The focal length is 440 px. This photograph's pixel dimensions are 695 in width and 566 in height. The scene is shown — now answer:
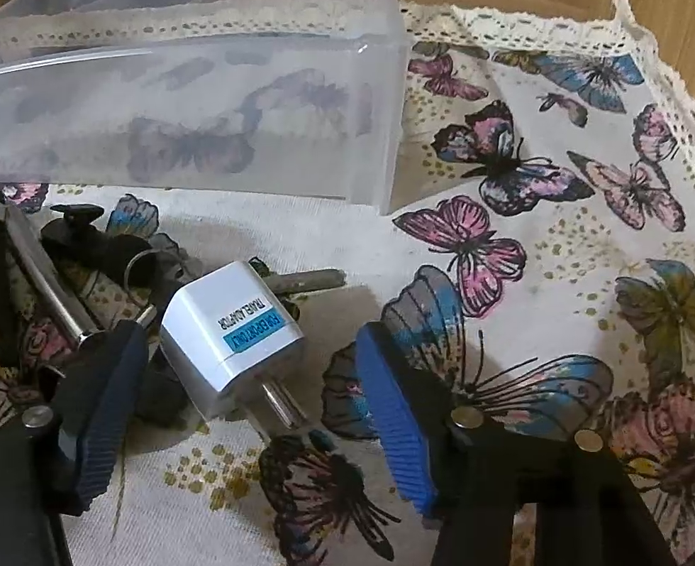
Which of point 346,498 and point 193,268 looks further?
point 193,268

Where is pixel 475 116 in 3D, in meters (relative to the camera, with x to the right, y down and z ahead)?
(0.073, -0.086, 0.220)

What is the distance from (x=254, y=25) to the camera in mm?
276

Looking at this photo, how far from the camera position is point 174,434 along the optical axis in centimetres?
12.4

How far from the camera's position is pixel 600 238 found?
0.173 meters

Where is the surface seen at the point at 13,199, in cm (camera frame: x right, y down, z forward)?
(-17.0, -3.9, 17.4)

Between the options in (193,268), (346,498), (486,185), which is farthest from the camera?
(486,185)

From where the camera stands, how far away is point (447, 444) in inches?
3.06

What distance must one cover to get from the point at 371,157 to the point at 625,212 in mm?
133

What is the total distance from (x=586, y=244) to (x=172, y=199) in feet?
0.602

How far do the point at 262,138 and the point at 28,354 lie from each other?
12.3cm

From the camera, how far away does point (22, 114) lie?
0.471 feet

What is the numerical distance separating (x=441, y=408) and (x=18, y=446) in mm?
80

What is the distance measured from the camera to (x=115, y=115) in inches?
5.78

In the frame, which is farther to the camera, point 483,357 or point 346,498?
point 483,357

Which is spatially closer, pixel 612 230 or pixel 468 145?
pixel 612 230

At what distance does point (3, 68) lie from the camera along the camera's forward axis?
12.2cm

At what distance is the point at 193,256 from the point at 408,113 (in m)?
0.136

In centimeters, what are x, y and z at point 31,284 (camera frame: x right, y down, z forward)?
(-12.6, 0.4, 14.4)

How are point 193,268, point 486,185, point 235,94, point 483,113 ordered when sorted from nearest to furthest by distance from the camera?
1. point 235,94
2. point 193,268
3. point 486,185
4. point 483,113

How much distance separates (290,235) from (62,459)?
12.5 centimetres

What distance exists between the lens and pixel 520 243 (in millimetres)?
172

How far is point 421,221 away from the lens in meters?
0.178
